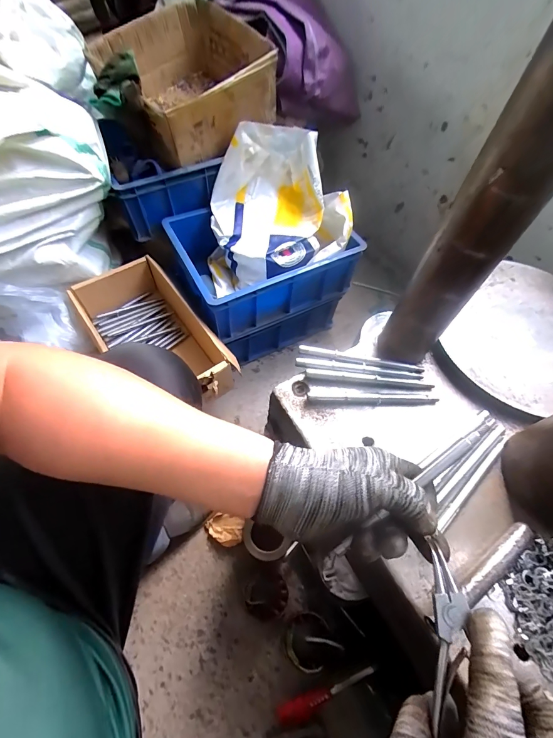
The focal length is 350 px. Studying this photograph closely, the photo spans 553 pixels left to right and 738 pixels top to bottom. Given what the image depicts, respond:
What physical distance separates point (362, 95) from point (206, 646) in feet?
4.494

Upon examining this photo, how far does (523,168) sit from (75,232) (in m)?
0.780

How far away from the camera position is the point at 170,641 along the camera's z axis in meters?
0.650

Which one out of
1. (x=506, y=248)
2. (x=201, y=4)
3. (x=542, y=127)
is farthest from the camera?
(x=201, y=4)

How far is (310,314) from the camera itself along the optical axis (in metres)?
0.918

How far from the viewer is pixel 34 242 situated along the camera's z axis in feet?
2.253

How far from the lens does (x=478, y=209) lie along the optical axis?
0.915ft

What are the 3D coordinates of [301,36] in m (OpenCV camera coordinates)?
(0.056, -0.751, 0.791)

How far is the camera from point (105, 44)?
0.720 m

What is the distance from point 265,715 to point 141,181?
1.033m

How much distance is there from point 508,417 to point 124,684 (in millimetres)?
519

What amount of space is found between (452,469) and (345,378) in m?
0.155

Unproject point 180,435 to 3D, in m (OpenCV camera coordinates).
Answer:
(-0.078, 0.053, 0.283)

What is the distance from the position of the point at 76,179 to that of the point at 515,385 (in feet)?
2.660

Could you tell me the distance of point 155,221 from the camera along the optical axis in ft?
2.688

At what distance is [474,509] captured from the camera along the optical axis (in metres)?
0.382

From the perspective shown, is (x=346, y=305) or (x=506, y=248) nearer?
(x=506, y=248)

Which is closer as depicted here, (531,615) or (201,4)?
(531,615)

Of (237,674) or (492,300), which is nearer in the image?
(492,300)

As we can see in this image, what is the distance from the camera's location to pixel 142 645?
647 millimetres

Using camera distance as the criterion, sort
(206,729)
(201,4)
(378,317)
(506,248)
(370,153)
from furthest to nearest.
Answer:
(370,153), (201,4), (206,729), (378,317), (506,248)

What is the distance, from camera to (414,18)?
795 mm

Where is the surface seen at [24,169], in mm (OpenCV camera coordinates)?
(-453, -359, 628)
